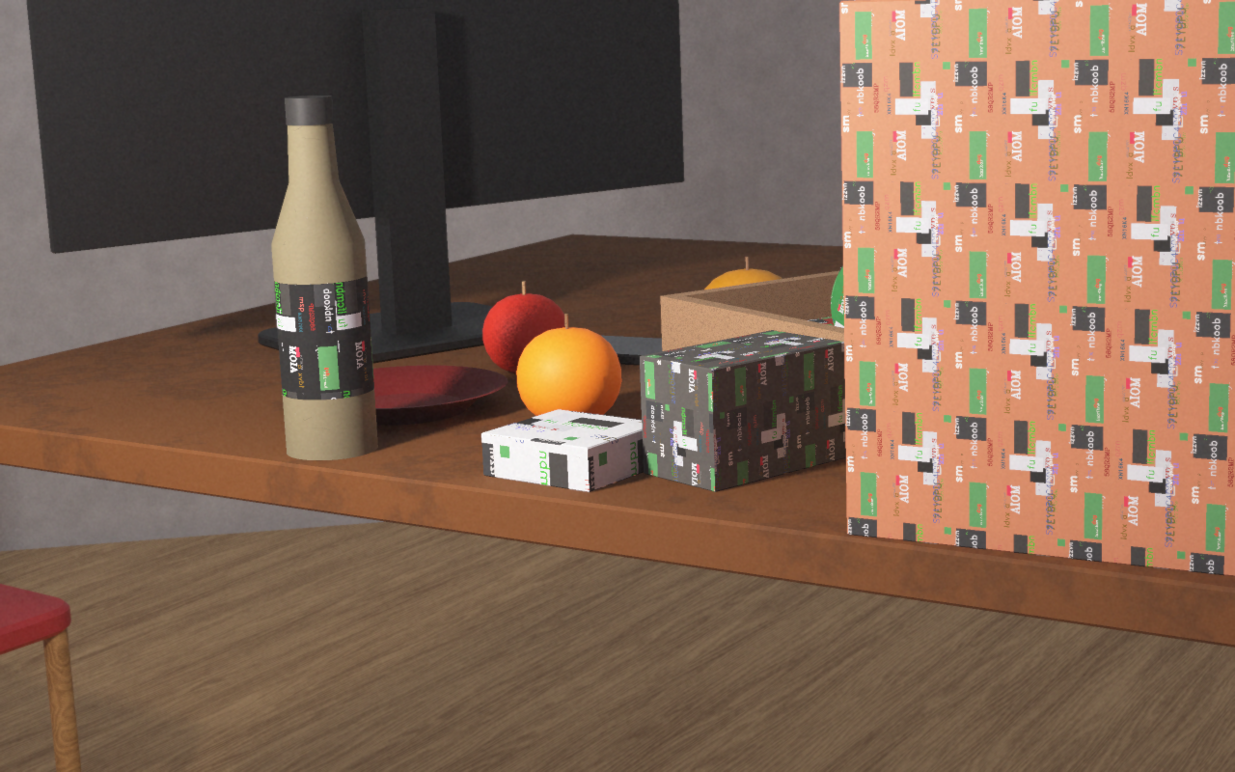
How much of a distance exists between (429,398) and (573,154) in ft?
1.366

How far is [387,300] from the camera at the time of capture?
165.6 cm

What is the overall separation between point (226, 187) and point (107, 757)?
1.659 metres

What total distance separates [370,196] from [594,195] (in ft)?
8.346

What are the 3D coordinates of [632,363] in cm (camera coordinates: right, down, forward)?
(1.2, -1.8, 153.4)

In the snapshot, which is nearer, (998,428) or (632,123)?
(998,428)

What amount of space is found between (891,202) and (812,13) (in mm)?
3257

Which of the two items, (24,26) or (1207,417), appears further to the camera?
(24,26)

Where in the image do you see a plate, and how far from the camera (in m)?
(429, 391), 1.440 m

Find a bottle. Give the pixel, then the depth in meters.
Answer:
[321,298], 1.241 meters

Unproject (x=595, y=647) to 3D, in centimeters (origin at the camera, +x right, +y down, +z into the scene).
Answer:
(-3.8, 45.4, 339.7)

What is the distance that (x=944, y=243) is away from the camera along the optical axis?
0.992 meters

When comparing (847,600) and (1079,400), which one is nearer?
(1079,400)

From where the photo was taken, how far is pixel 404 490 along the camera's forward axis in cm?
120.8

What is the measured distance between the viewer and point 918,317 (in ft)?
3.304

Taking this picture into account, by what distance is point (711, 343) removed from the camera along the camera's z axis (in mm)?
1213

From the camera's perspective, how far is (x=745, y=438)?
115.7cm

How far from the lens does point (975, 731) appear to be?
2956mm

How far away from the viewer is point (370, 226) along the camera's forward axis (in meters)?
4.115
